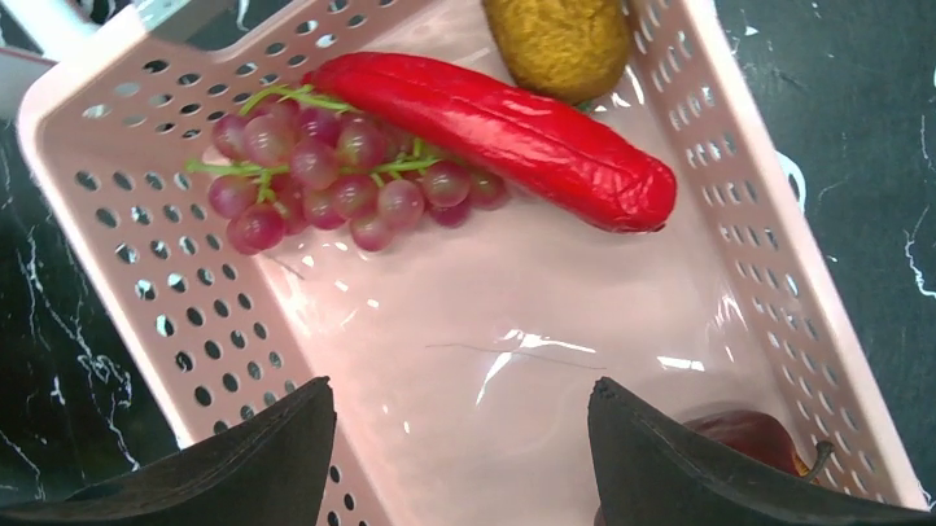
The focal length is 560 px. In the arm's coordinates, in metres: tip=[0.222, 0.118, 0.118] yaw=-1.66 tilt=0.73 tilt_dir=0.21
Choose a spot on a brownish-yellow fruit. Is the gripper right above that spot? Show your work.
Brownish-yellow fruit: pixel (564, 38)
Where the gripper would land: (517, 319)
Gap right in the image ≈ 0.021 m
Gap up in the image ≈ 0.099 m
Image right, in the arm's axes = (cos(yaw), sin(yaw)) = (cos(-1.66), sin(-1.66)) = (-0.089, -0.996)
Image up, in the arm's axes = (-sin(yaw), cos(yaw)) = (0.996, -0.089)
Move = gap right × image right + gap up × image up = 0.021 × (-0.089, -0.996) + 0.099 × (0.996, -0.089) = (0.097, -0.030) m
Goal = tip + move = (0.222, 0.118) + (0.097, -0.030) = (0.319, 0.088) m
Length of the move = √(0.097² + (-0.030)²) = 0.102 m
Lined up (within 0.02 m)? 0.102 ≥ 0.02, so no
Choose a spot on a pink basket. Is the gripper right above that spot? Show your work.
Pink basket: pixel (464, 329)
Where the gripper would land: (517, 319)
Gap right in the image ≈ -0.024 m
Gap up in the image ≈ -0.006 m
Image right, in the arm's axes = (cos(yaw), sin(yaw)) = (cos(-1.66), sin(-1.66)) = (-0.089, -0.996)
Image up, in the arm's axes = (-sin(yaw), cos(yaw)) = (0.996, -0.089)
Move = gap right × image right + gap up × image up = -0.024 × (-0.089, -0.996) + (-0.006) × (0.996, -0.089) = (-0.004, 0.024) m
Goal = tip + move = (0.222, 0.118) + (-0.004, 0.024) = (0.218, 0.142) m
Length of the move = √((-0.004)² + 0.024²) = 0.024 m
Lined up (within 0.02 m)? 0.024 ≥ 0.02, so no
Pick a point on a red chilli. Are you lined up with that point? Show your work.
Red chilli: pixel (506, 128)
Where the gripper would land: (517, 319)
Gap right in the image ≈ 0.004 m
Gap up in the image ≈ 0.072 m
Image right, in the arm's axes = (cos(yaw), sin(yaw)) = (cos(-1.66), sin(-1.66)) = (-0.089, -0.996)
Image up, in the arm's axes = (-sin(yaw), cos(yaw)) = (0.996, -0.089)
Move = gap right × image right + gap up × image up = 0.004 × (-0.089, -0.996) + 0.072 × (0.996, -0.089) = (0.071, -0.010) m
Goal = tip + move = (0.222, 0.118) + (0.071, -0.010) = (0.293, 0.108) m
Length of the move = √(0.071² + (-0.010)²) = 0.072 m
Lined up (within 0.02 m)? 0.072 ≥ 0.02, so no
